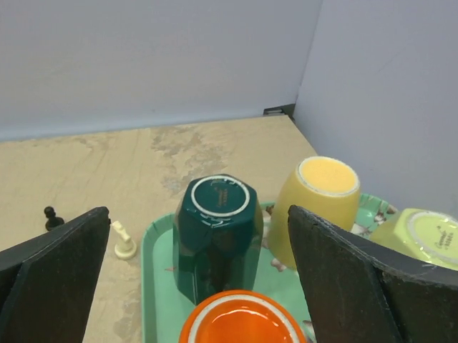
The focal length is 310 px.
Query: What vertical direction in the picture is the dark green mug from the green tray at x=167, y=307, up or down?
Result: up
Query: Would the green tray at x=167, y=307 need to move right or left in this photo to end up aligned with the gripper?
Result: right
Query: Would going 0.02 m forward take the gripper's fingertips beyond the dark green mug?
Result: no
